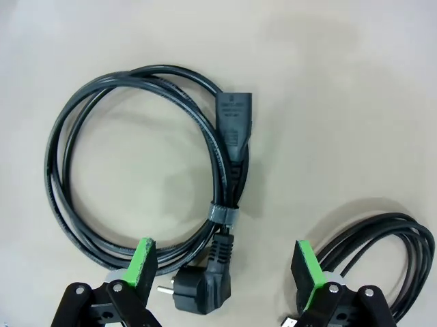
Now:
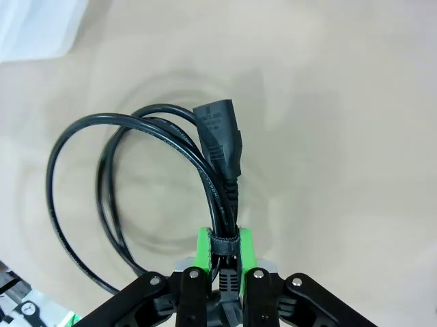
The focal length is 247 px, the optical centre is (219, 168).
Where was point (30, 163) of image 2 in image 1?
out of view
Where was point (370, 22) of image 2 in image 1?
out of view
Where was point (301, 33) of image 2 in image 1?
[36, 22]
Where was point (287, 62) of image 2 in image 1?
[25, 48]
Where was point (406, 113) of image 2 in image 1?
[110, 56]
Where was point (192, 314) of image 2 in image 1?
on the gripper
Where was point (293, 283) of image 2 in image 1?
on the gripper
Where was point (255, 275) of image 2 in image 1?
on the gripper
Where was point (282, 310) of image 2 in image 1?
on the gripper
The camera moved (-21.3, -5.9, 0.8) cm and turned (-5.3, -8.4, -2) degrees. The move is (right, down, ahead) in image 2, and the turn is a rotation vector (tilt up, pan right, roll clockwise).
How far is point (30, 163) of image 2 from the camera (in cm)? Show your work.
In image 1: out of view, so can't triangulate
Estimated depth ≈ 24.8 cm
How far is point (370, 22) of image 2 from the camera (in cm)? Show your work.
In image 1: out of view, so can't triangulate
Estimated depth ≈ 14.8 cm
